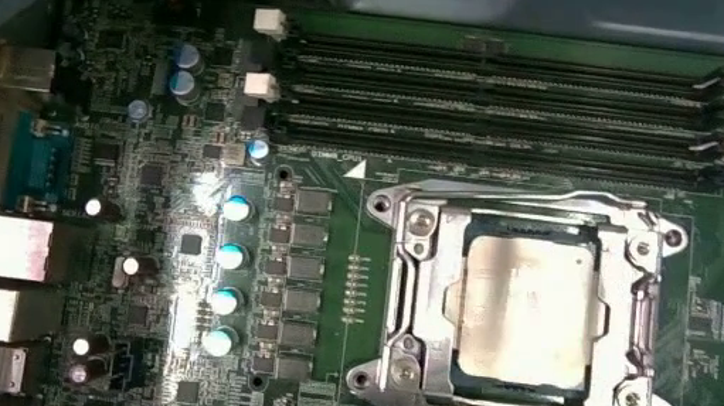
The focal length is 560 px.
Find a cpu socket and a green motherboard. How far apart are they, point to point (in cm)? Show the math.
Cpu socket: pixel (522, 314), depth: about 17.3 cm
Green motherboard: pixel (156, 147), depth: about 18.6 cm
Gap across the image: about 12.8 cm
Depth gap = 18.6 - 17.3 = 1.3 cm
Straight-line distance = sqrt(gap across the image^2 + depth gap^2) = sqrt(12.8^2 + 1.3^2) = 12.9 cm
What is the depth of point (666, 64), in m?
0.185
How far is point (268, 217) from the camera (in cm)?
18.4
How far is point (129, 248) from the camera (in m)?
0.183
